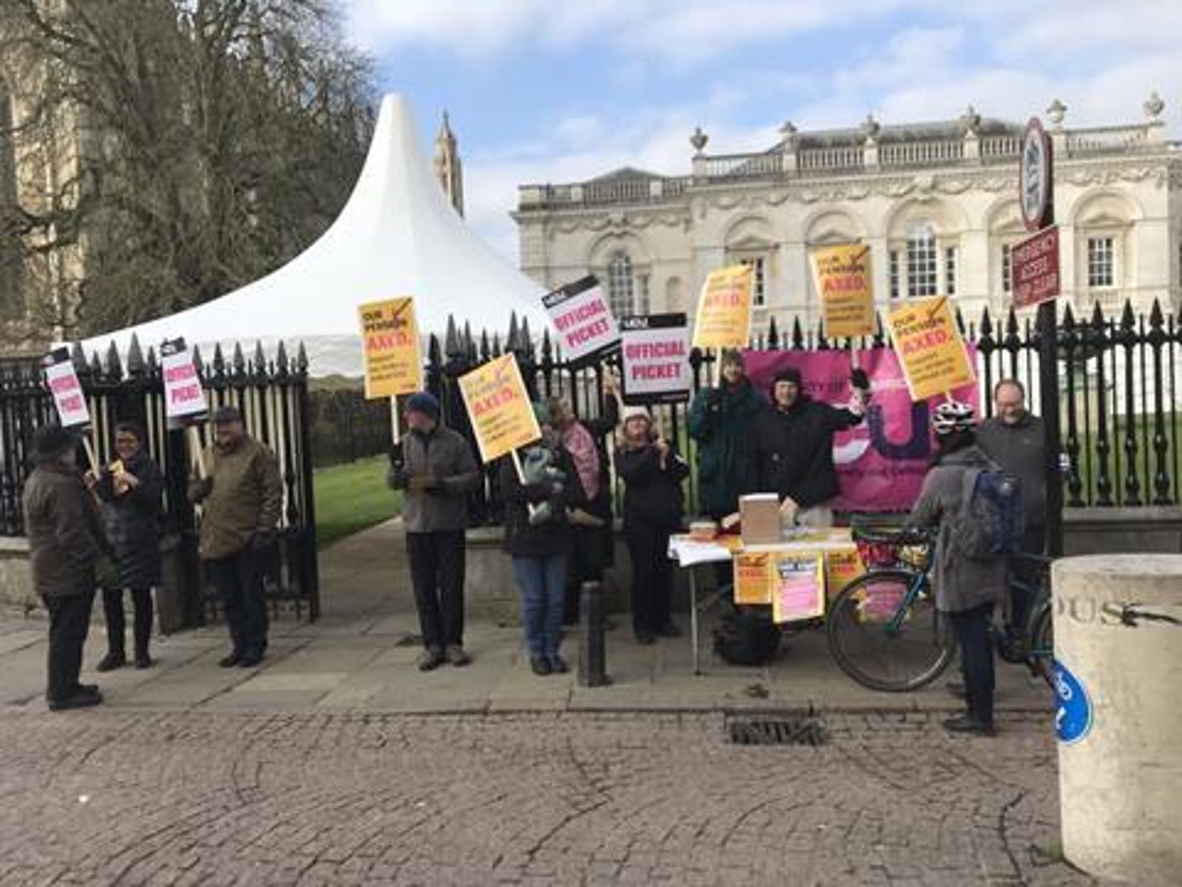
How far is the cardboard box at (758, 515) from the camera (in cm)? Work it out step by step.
Endpoints: (760, 493), (760, 544)
True span ≈ 31.6 cm
Apparent span = 544 - 493 = 51 px
Focal length ≈ 1170 px
Distance from the camera = focal length * true span / apparent span = 1170 * 31.6 / 51 = 724.9 cm
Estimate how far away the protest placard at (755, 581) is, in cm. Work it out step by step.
Endpoints: (752, 551), (752, 605)
True span ≈ 33.4 cm
Apparent span = 605 - 551 = 54 px
Distance from the camera = focal length * true span / apparent span = 1170 * 33.4 / 54 = 723.7 cm
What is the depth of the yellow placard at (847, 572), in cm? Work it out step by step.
Endpoints: (834, 550), (833, 598)
True span ≈ 29.3 cm
Apparent span = sqrt((834 - 833)^2 + (598 - 550)^2) = 48 px
Distance from the camera = focal length * true span / apparent span = 1170 * 29.3 / 48 = 714.2 cm
